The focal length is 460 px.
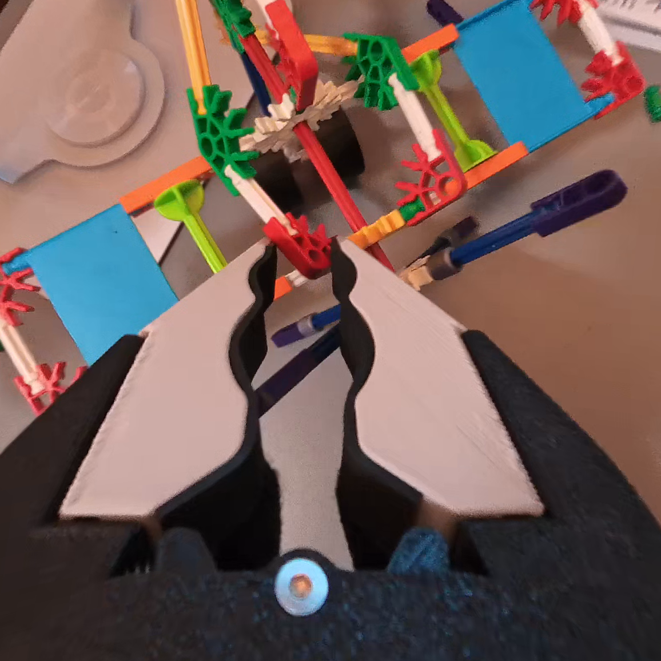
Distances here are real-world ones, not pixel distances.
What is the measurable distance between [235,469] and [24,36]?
339mm

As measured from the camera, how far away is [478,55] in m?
0.166

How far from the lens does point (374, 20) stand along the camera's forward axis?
0.251 metres

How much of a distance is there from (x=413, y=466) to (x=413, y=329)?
0.033 m

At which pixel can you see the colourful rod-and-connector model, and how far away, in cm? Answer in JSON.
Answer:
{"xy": [298, 122], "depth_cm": 15.2}

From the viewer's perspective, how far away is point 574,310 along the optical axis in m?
0.225

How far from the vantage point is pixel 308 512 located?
226 mm

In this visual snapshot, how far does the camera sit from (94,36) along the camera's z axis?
0.857 ft

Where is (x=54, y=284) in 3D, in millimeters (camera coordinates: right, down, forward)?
(-94, -16, 152)

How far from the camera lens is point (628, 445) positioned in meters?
0.216

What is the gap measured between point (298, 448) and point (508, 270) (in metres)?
0.135

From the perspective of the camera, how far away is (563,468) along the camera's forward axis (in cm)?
7.2

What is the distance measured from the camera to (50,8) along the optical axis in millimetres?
269

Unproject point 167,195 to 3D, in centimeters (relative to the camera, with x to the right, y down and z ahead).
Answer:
(-5.7, -4.8, 15.6)

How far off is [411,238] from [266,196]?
0.112m

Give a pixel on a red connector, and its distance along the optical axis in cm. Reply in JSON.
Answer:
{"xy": [301, 247], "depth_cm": 14.1}
